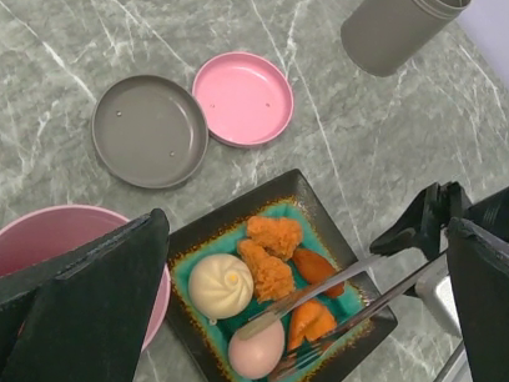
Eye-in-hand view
Right now, the grey round dish located at <147, 121> is 15.1 inches from the gripper tips.
The gripper's remaining advance to be level with the food located at <315, 266> is 6.5 inches.
